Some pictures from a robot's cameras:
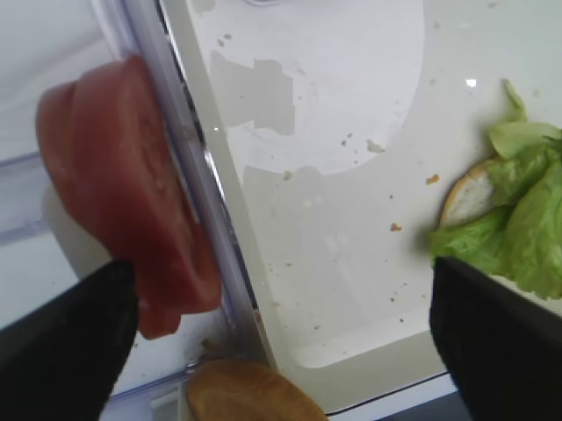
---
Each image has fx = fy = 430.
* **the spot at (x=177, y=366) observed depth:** 23.5 centimeters
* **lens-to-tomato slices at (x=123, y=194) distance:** 11.1 centimeters
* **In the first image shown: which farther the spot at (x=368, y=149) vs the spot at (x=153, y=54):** the spot at (x=368, y=149)
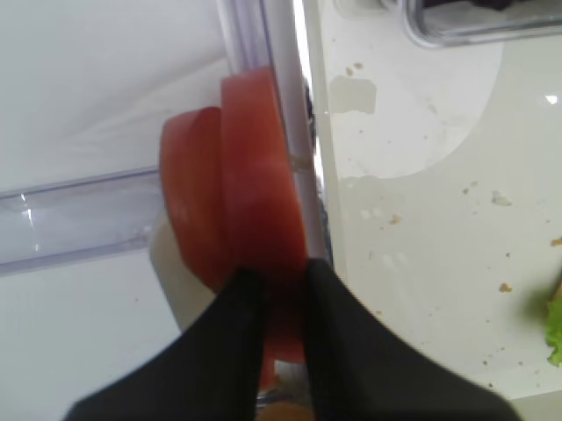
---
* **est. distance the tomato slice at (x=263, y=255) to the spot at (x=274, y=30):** 8.5 centimeters
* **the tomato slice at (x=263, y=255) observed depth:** 10.1 centimeters
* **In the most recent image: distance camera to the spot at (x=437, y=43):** 10.5 centimeters
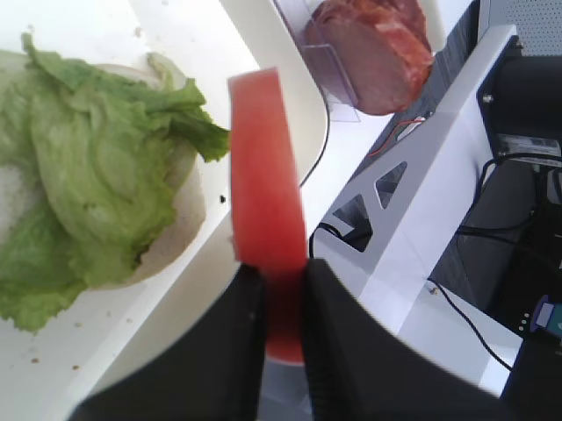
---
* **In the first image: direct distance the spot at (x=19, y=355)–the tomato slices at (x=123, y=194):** 4.7 centimeters
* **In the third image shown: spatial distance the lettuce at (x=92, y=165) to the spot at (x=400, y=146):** 32.2 centimeters
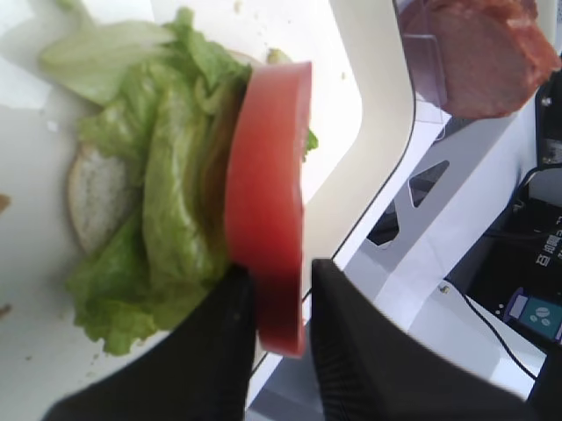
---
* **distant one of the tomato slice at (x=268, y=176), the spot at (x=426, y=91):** the spot at (x=426, y=91)
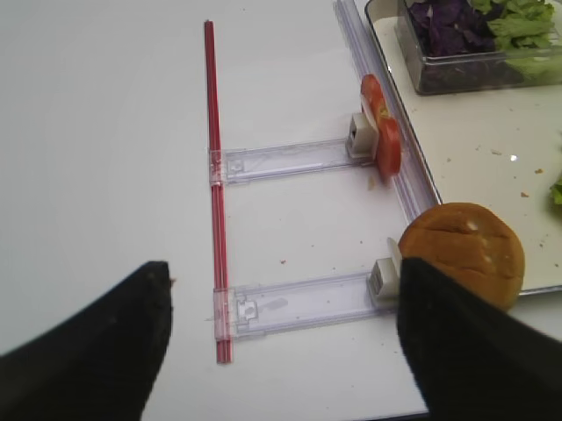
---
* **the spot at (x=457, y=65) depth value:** 41.0 centimeters
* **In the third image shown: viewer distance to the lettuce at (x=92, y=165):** 13.6 centimeters
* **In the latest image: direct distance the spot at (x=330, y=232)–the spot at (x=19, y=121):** 34.4 centimeters
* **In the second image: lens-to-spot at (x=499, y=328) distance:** 21.3 centimeters
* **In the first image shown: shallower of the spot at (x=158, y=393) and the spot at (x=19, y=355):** the spot at (x=19, y=355)
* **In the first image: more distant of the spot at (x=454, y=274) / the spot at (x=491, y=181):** the spot at (x=491, y=181)
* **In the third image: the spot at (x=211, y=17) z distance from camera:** 20.1 centimeters
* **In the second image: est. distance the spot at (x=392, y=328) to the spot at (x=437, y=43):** 14.6 centimeters
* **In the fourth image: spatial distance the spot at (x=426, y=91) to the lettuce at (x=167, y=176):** 15.9 centimeters
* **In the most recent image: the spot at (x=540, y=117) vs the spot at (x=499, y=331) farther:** the spot at (x=540, y=117)
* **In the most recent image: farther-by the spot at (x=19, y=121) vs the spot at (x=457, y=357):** 36.7 centimeters
